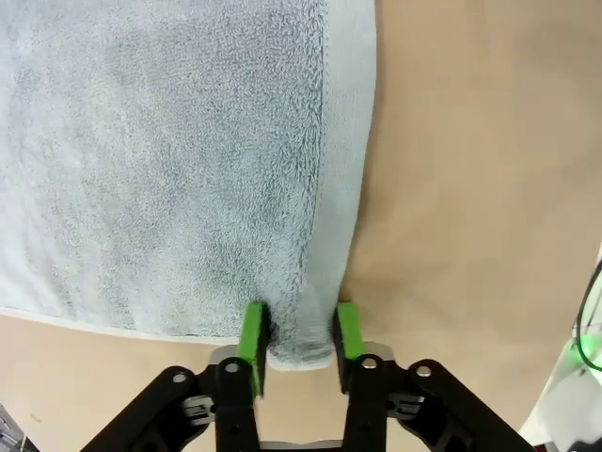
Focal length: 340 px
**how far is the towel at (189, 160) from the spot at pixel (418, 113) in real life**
9.1 cm

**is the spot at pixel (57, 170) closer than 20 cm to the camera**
yes

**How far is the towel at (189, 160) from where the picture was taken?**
13.2 cm

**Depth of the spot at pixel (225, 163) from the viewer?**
13.1 cm

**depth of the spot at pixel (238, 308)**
15.8 cm

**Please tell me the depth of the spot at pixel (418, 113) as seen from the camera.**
11.5 cm

